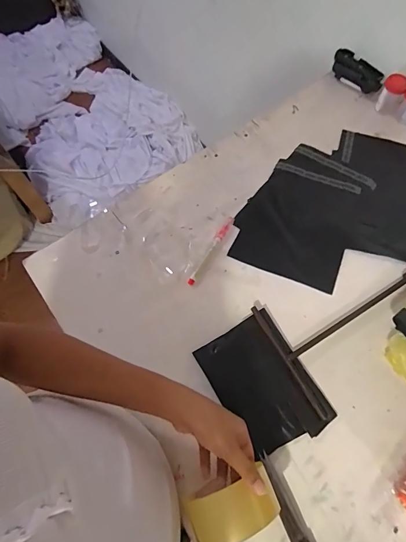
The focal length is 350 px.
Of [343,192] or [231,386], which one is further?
[343,192]

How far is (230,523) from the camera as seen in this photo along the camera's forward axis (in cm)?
38.2

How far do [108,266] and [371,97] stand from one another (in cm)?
64.4

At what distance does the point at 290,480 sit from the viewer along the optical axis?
1.573ft

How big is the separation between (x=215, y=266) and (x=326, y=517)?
1.227ft

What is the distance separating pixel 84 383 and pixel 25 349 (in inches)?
2.90

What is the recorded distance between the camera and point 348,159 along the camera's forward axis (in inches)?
25.97

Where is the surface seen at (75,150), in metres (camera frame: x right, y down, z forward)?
(-0.557, -0.529, 1.505)

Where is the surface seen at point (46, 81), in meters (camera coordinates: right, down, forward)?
(-0.836, -1.014, 1.828)

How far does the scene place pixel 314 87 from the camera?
0.73 meters

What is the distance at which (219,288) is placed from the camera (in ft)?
1.88

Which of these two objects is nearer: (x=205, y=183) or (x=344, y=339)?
(x=344, y=339)

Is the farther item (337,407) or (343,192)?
(343,192)

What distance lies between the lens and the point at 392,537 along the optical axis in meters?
0.46

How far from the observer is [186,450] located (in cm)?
50.2

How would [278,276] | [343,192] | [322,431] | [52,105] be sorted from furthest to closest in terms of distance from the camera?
[52,105] > [343,192] > [278,276] > [322,431]

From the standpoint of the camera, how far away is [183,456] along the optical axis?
500mm

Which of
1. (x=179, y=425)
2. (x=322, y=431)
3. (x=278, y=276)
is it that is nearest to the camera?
(x=179, y=425)

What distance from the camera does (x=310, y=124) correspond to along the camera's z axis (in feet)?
2.27

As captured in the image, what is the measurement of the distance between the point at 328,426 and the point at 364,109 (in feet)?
2.02

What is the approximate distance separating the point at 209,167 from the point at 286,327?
0.33 metres

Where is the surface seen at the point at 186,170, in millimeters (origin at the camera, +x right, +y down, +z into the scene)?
(-32, -193, 660)

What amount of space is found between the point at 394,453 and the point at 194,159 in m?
0.57
